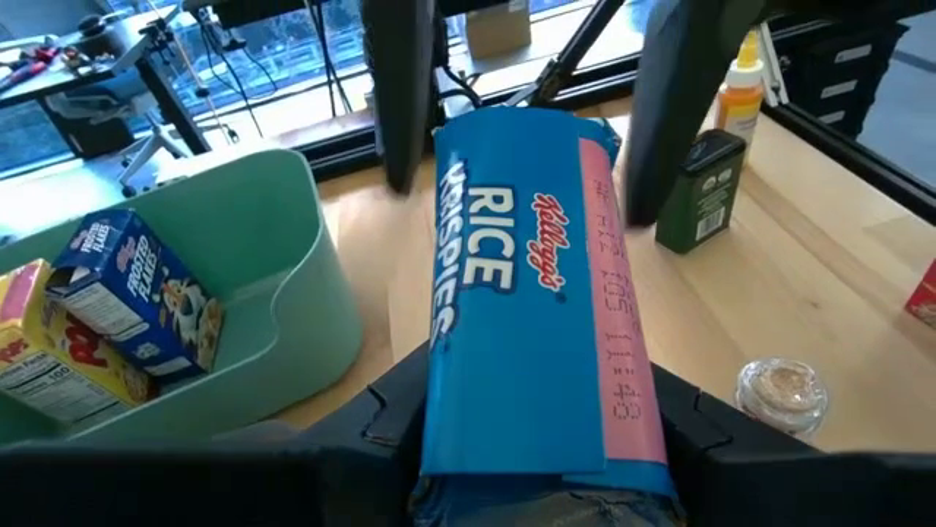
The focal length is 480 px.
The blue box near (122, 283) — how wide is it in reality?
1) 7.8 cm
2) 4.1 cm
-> 1
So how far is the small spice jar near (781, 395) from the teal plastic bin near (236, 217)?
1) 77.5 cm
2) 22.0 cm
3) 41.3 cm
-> 3
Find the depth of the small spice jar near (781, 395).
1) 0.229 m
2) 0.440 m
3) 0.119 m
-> 1
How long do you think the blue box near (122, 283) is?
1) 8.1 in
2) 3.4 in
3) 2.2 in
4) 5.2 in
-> 4
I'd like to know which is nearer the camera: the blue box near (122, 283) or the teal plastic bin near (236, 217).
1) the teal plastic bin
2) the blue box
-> 2
